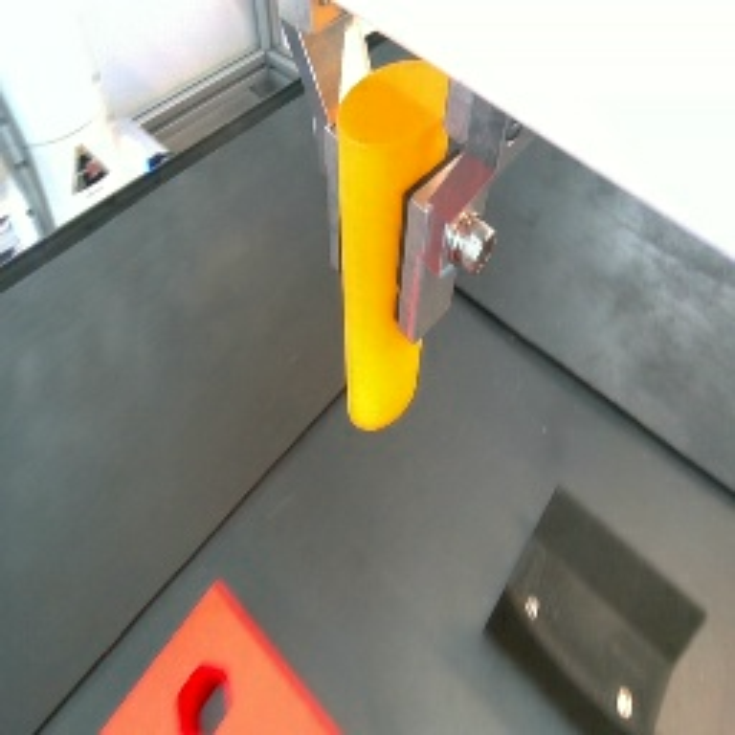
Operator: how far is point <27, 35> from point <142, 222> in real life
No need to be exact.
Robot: About 17 cm
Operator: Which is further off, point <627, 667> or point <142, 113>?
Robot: Point <142, 113>
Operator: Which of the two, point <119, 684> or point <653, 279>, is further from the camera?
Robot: Point <653, 279>
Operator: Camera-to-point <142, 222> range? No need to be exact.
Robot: About 37 cm
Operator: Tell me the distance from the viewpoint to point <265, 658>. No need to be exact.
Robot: About 30 cm
